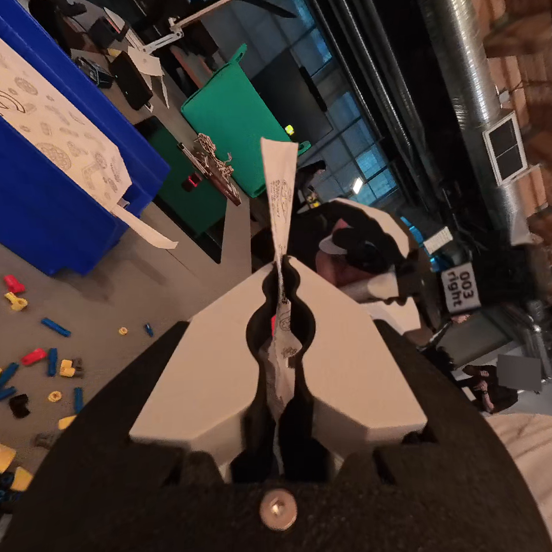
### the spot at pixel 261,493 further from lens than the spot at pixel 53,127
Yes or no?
no

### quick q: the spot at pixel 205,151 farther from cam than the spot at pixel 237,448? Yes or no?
yes

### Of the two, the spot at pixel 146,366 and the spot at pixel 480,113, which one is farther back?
It would be the spot at pixel 480,113.

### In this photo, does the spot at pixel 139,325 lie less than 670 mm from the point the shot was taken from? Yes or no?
yes

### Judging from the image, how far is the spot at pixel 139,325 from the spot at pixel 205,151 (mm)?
Approximately 861 mm.

